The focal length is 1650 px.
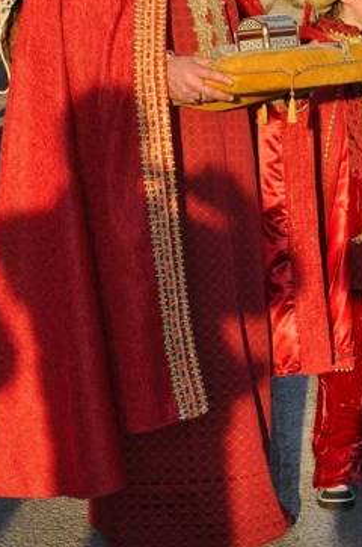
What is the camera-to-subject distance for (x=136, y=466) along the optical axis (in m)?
4.58

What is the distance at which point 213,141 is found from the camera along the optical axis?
452 centimetres

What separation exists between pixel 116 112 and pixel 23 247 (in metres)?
0.45

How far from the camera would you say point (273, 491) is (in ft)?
15.3

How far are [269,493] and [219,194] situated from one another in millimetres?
850

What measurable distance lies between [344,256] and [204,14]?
2.85 ft

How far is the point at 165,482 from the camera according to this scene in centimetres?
458

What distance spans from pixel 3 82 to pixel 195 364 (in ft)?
34.6

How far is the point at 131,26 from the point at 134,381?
936mm

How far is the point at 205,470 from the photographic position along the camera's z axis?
4.58 metres

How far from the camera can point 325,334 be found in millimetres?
4815

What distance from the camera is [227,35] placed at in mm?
4539

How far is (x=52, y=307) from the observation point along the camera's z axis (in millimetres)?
4457

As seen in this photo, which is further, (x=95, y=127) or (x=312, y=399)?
(x=312, y=399)

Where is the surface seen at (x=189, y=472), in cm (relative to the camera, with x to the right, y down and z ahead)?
(2, 54, 458)

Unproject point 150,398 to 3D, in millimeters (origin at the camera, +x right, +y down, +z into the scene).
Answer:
(-81, 328, 4383)

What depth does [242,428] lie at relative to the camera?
4.58m

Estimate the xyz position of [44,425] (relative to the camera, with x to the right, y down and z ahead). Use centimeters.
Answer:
(-37, 41, 448)

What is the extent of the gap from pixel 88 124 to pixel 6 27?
695 centimetres

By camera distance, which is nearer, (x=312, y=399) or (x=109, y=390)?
(x=109, y=390)
